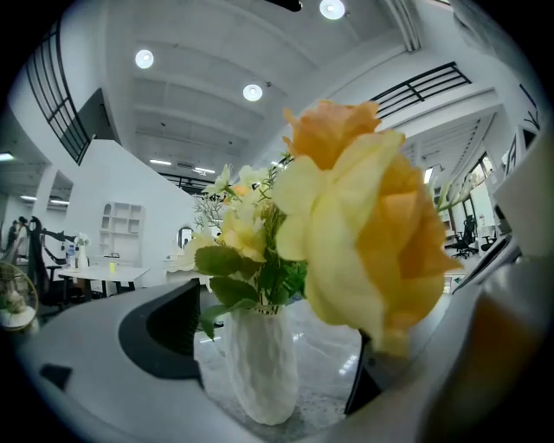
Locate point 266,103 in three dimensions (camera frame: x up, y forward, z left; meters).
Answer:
(4.800, 4.376, 0.480)

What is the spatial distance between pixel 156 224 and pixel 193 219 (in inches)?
36.24

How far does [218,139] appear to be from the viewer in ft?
18.713

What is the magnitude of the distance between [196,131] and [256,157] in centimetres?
321.5

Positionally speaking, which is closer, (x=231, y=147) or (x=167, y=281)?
(x=167, y=281)

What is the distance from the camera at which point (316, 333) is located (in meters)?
0.267

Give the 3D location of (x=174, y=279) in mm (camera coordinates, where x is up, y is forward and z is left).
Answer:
(-1344, 2268, 2260)

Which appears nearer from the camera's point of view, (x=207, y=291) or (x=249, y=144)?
(x=207, y=291)

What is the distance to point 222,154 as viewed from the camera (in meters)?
6.650

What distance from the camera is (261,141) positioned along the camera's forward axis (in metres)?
5.494

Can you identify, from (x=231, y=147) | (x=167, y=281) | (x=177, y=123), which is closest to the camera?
(x=167, y=281)

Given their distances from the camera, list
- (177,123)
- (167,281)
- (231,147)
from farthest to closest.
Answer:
1. (231,147)
2. (177,123)
3. (167,281)

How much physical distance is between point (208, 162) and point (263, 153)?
372.8 centimetres

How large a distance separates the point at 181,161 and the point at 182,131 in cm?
202.0

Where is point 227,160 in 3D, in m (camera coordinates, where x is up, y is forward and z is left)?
(3.487, 7.154, 3.016)

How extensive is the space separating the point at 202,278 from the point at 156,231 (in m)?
1.538

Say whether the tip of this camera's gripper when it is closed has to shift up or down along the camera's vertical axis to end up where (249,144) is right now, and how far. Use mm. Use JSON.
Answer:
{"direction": "up", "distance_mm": 3935}

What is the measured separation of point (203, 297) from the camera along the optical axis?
2227 mm

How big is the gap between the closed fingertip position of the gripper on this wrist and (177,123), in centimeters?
744.8

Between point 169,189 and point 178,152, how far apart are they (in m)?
4.833

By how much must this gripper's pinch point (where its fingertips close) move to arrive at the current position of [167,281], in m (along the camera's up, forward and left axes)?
(-1.299, 2.037, 2.367)

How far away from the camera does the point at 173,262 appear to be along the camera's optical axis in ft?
7.513

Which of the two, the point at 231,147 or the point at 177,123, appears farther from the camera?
the point at 231,147

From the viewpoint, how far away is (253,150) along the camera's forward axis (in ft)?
19.792

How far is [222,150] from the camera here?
20.915 ft

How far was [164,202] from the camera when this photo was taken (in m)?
2.587
